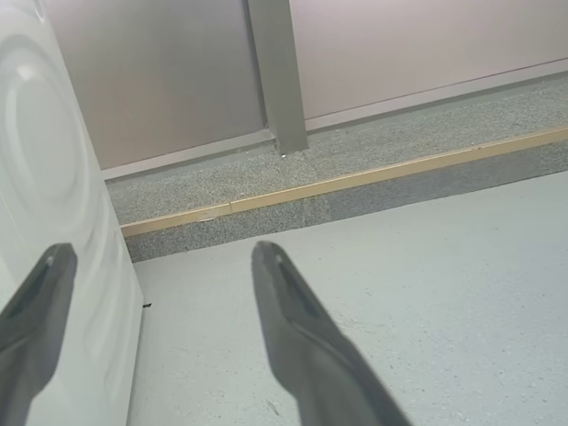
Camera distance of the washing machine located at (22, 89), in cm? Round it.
53
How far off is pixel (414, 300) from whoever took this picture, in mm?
925
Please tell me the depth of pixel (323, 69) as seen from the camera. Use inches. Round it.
54
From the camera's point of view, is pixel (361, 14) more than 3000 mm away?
No.
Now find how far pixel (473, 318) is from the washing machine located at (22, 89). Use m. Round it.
0.81
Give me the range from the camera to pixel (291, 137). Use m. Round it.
1.34
